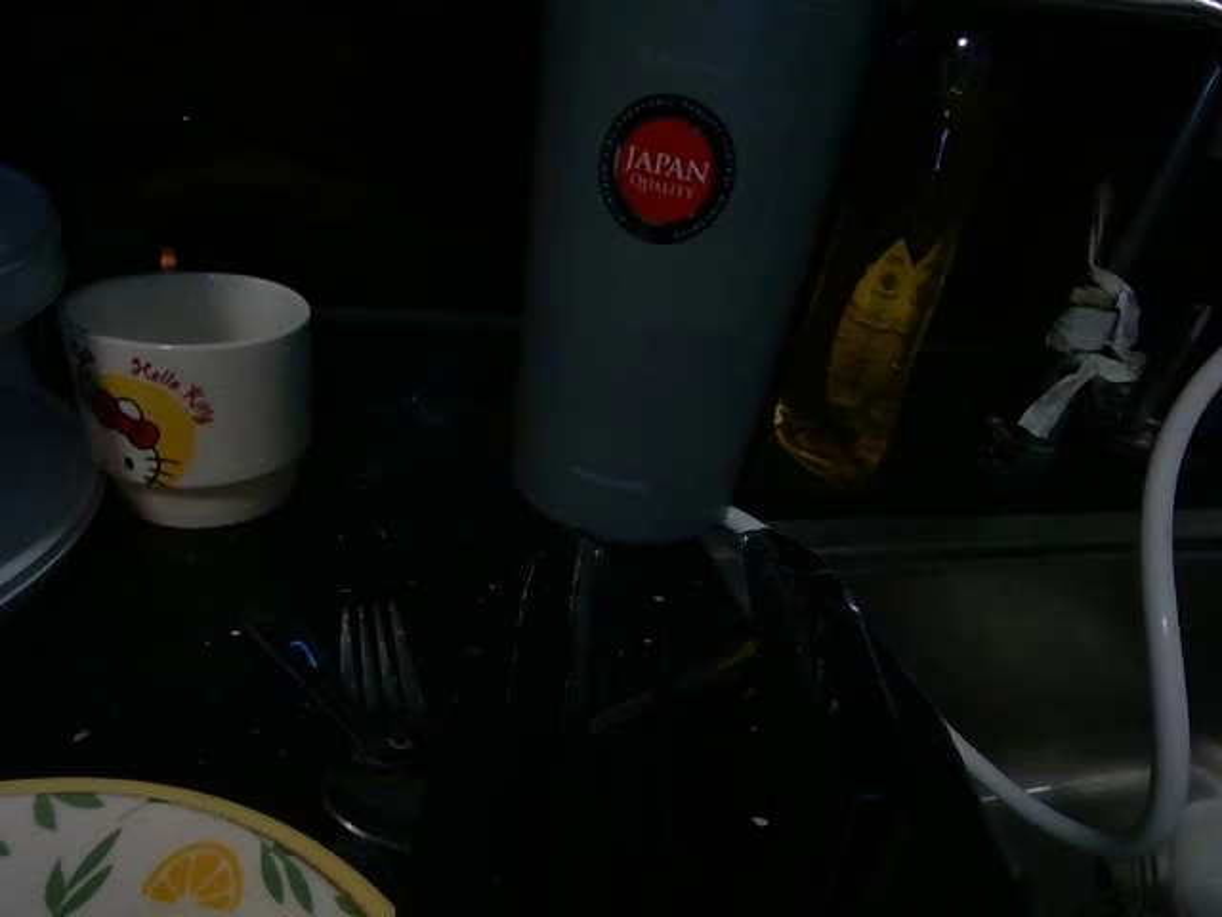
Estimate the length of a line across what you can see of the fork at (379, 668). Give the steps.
Actual size: about 2.3 cm
Edge pixels: (339, 679), (413, 660)
Apparent size = sqrt((413 - 339)^2 + (679 - 660)^2) = 76 px
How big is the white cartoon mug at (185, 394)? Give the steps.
Actual size: about 9.8 cm
Edge pixels: (185, 272), (185, 528)
Apparent size = 528 - 272 = 256 px
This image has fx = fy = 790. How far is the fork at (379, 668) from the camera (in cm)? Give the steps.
Depth = focal length * actual size / apparent size = 790 * 2.3 / 76 = 23.9 cm
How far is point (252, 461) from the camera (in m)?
0.284
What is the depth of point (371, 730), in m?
0.222
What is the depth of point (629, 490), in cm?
32.4
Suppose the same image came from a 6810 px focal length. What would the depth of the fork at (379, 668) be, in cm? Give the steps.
Depth = focal length * actual size / apparent size = 6810 * 2.3 / 76 = 206.1 cm
